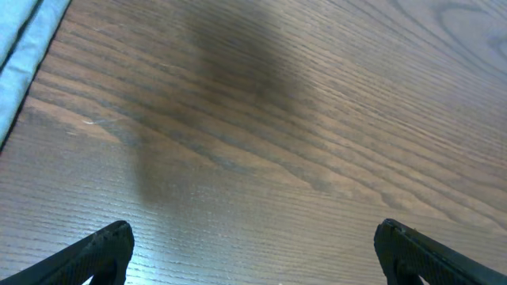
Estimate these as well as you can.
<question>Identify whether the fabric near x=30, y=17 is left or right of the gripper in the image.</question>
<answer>left</answer>
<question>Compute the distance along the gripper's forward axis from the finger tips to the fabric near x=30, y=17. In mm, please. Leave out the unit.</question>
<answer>120</answer>
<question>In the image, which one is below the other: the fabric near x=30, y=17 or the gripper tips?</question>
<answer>the gripper tips</answer>
